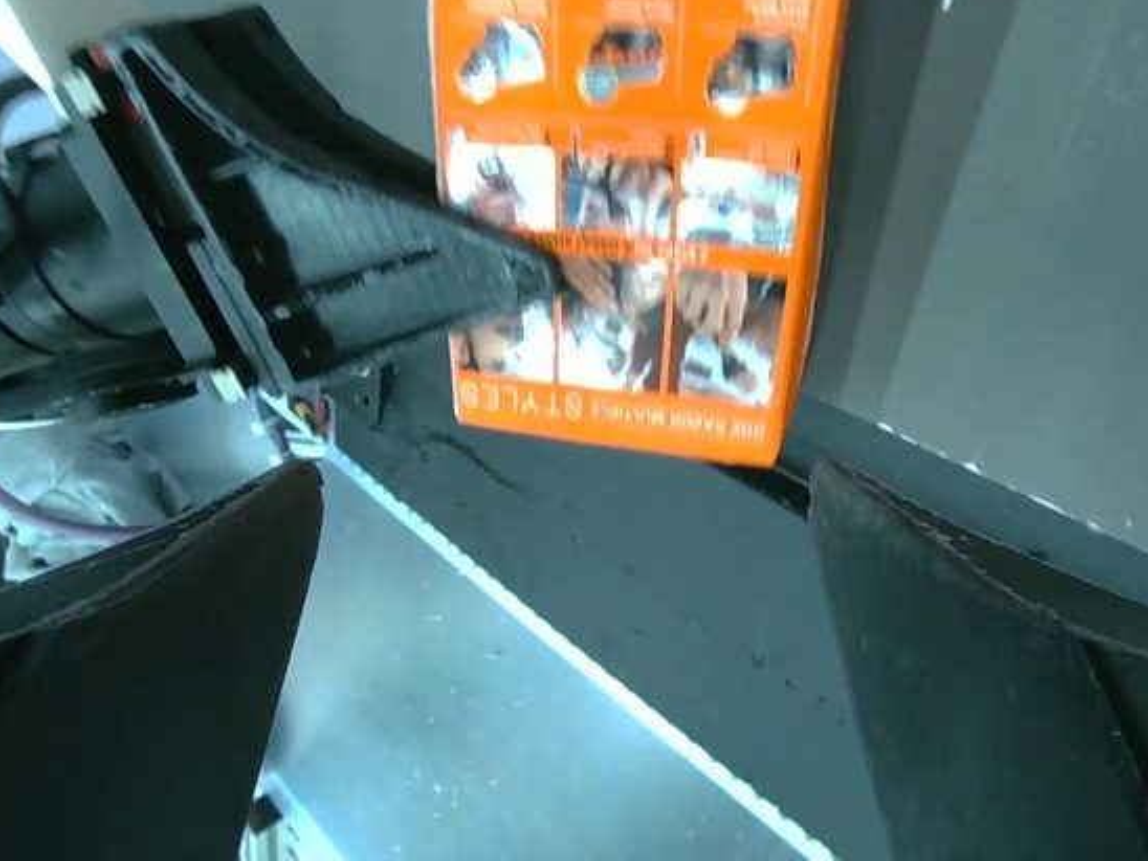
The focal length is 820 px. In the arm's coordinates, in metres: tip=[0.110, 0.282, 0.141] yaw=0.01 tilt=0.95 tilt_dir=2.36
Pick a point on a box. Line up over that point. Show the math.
Box: pixel (637, 11)
Going straight down, the gripper lands at: (879, 356)
Gap right in the image: about -0.038 m
Gap up in the image: about 0.090 m
Image right, in the arm's axes = (cos(yaw), sin(yaw)) = (cos(0.01), sin(0.01)) = (1.000, 0.010)
Image up, in the arm's axes = (-sin(yaw), cos(yaw)) = (-0.010, 1.000)
Move = gap right * image right + gap up * image up = -0.038 * (1.000, 0.010) + 0.090 * (-0.010, 1.000) = (-0.039, 0.090) m
Goal = tip + move = (0.110, 0.282) + (-0.039, 0.090) = (0.071, 0.372) m
Length of the move = sqrt((-0.039)^2 + 0.090^2) = 0.098 m
Lined up before moving (within 0.02 m)? 0.098 >= 0.02, so no
